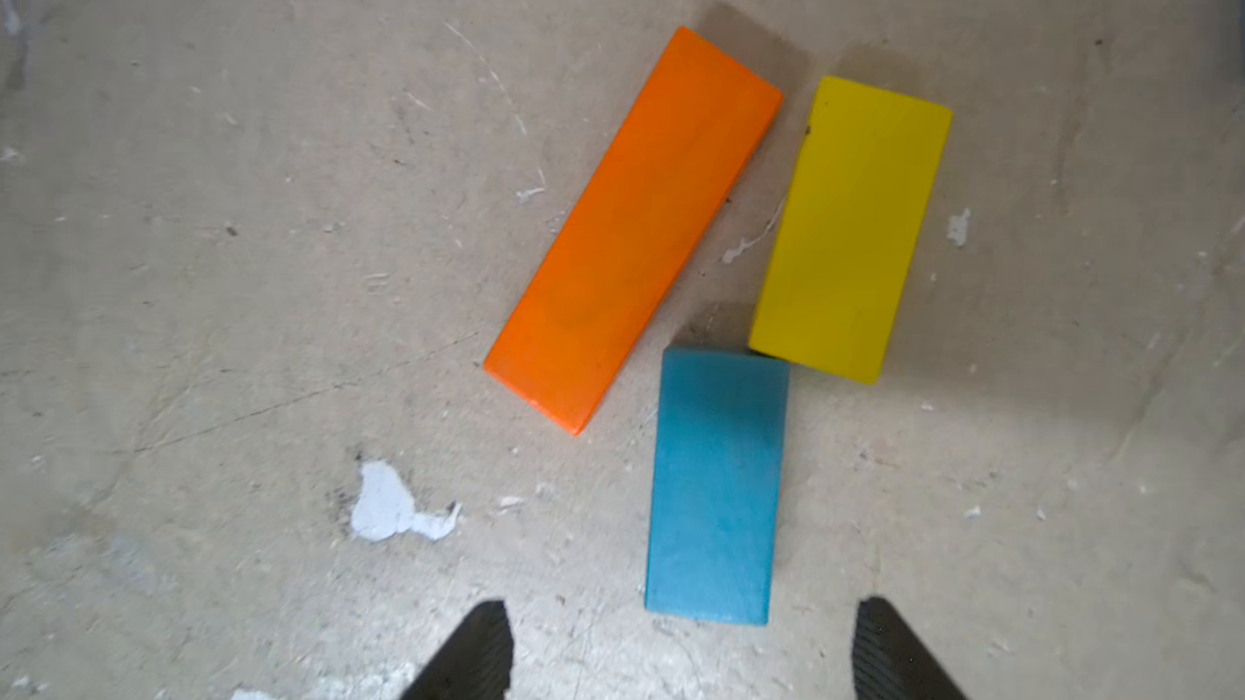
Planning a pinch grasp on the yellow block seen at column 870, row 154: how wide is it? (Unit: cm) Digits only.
2.9
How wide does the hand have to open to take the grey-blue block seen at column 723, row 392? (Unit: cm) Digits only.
2.9
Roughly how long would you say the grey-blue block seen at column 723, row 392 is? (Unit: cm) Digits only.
6.0
